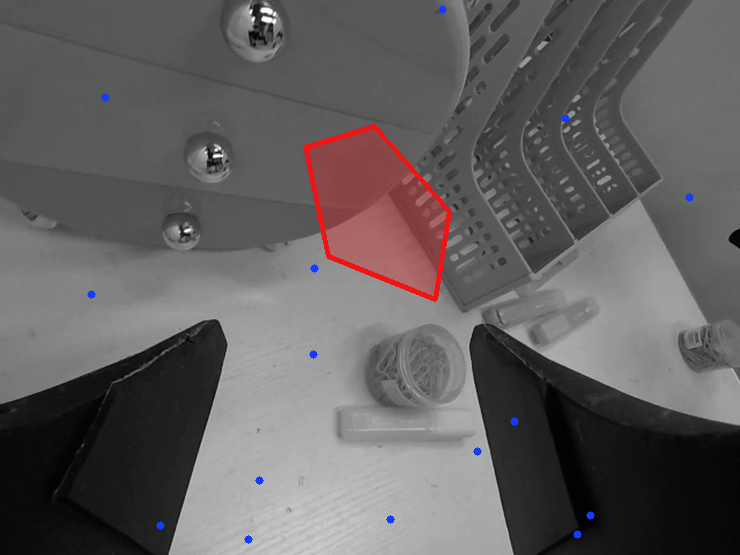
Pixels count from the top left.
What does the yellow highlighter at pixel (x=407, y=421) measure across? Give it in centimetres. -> 2.4 cm wide.
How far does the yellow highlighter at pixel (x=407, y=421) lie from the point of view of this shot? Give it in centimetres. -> Maybe 34.8 cm.
